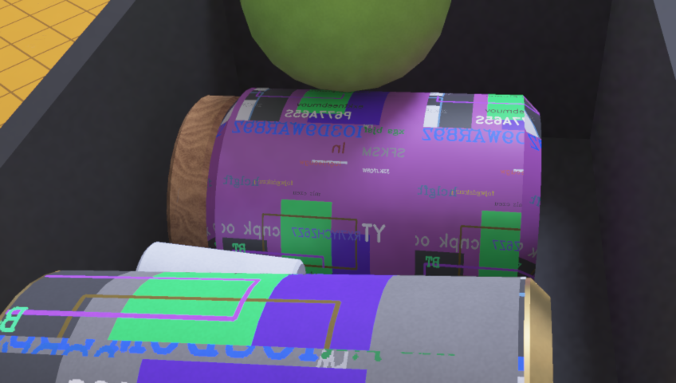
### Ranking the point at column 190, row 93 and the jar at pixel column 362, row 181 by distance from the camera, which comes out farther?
the point at column 190, row 93

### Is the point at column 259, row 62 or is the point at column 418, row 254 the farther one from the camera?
the point at column 259, row 62

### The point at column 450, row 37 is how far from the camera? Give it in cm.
36.4 centimetres

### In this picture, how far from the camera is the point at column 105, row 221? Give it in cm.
26.9 centimetres

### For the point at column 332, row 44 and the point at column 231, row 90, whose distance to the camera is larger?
the point at column 231, row 90

